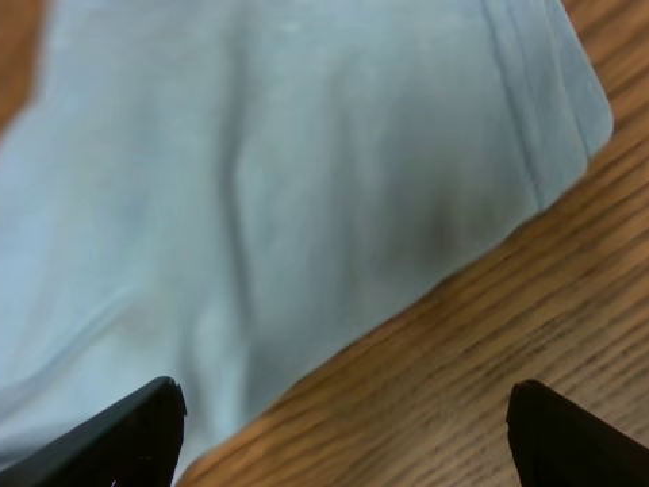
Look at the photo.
Estimate, in the real 3D scene, the distance from the surface at [177, 194] to the surface at [353, 184]. In millimeters, please. No need to be exact. Leave out the unit. -> 62
Give me the range from the camera to the surface at [353, 184]. In millimeters, please. No need to be exact. Leave out the unit. -> 142
Work out whether the surface at [115, 282] or the surface at [518, 319] is the more distant one. -> surface at [115, 282]
